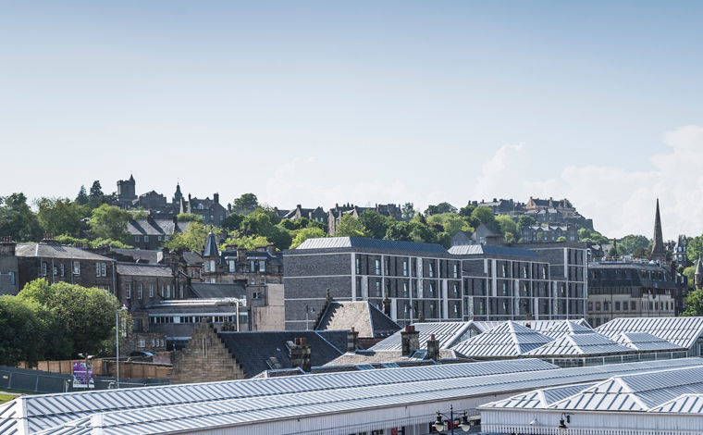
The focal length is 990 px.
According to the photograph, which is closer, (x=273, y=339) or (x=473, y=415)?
(x=473, y=415)

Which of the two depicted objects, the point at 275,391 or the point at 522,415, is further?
the point at 275,391

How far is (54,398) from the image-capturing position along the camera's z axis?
4144 centimetres

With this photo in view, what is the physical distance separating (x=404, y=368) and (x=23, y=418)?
26.8 metres

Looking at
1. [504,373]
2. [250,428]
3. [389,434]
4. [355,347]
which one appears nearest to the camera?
[250,428]

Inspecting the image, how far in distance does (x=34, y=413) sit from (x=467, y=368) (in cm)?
3081

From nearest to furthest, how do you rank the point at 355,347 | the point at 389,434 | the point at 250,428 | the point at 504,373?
the point at 250,428 < the point at 389,434 < the point at 504,373 < the point at 355,347

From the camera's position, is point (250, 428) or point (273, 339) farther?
point (273, 339)

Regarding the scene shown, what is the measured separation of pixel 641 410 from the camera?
133ft

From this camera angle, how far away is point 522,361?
225 ft

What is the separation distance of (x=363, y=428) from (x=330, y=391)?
4474 mm

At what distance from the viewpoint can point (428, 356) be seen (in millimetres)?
70438

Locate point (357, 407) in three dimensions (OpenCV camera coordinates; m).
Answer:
(0.27, 8.69, 45.41)

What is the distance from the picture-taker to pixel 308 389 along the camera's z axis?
170ft

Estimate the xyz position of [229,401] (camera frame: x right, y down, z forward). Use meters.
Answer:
(-5.52, 8.33, 45.09)

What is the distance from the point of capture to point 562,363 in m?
74.9

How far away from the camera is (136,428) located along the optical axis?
124 ft

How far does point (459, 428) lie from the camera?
49.6 metres

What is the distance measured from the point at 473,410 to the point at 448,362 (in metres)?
18.6

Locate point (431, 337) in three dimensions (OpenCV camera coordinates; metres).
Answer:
(5.75, 8.61, 71.44)

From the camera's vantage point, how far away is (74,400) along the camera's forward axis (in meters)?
42.5

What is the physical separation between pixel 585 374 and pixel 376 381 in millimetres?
16325

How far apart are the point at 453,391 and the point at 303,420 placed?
1237 centimetres
